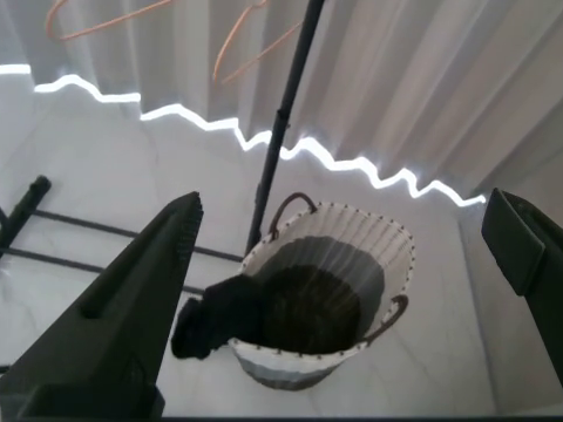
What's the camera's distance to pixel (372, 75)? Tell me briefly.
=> Measured from the camera, pixel (372, 75) is 1.30 meters away.
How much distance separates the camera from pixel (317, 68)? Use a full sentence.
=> From where the picture was taken, pixel (317, 68) is about 1.32 meters away.
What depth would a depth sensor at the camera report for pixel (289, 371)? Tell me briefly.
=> By my estimate, pixel (289, 371) is 0.82 meters from the camera.
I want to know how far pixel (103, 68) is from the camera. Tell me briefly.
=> Looking through the camera, pixel (103, 68) is about 1.52 meters away.
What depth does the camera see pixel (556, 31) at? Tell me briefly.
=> The z-distance from the camera to pixel (556, 31) is 1.03 meters.
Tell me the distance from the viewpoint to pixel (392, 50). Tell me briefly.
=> The camera sees pixel (392, 50) at a depth of 1.21 meters.
